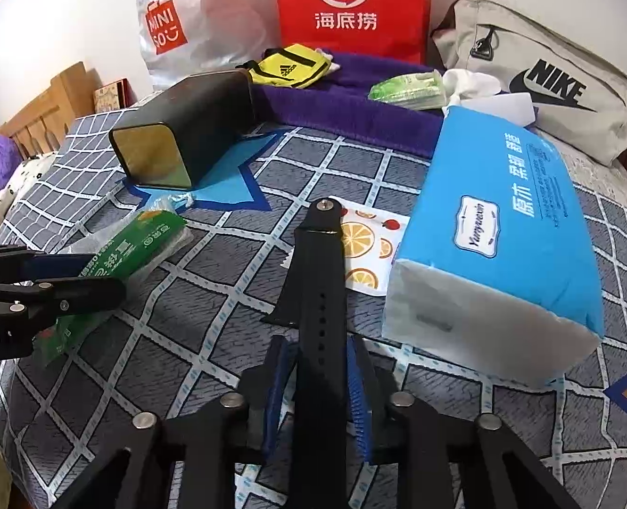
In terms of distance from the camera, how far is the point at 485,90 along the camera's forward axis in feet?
0.654

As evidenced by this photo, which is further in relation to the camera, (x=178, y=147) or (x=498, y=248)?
(x=178, y=147)

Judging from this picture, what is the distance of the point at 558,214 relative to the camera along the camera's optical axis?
89 mm

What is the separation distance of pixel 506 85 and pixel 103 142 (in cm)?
55.2

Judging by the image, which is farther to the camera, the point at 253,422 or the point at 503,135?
the point at 503,135

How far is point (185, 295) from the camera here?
14.2cm

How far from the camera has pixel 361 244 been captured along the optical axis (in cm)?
15.9

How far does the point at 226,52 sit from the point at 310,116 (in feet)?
0.914

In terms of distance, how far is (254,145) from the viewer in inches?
9.49

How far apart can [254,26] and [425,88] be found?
1.102ft

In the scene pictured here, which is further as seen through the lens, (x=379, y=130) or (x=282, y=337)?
(x=379, y=130)

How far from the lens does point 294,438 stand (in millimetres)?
94

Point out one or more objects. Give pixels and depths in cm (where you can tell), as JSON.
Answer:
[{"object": "Nike bag", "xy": [546, 87]}, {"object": "black watch strap", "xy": [318, 280], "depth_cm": 14.1}, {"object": "yellow pouch", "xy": [291, 65], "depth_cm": 30.7}, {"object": "blue tissue pack", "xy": [504, 232], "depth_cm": 8.5}, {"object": "fruit-print sachet", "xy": [367, 242], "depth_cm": 16.0}, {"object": "green pack", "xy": [410, 89], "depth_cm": 23.0}]

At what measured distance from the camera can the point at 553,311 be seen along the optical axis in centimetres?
6.8

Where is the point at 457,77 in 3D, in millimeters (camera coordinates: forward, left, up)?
(232, -147, 185)

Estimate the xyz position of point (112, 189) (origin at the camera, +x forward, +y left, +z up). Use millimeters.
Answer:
(211, 180, 61)

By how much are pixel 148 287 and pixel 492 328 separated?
0.169 metres

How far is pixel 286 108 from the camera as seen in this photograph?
9.74 inches
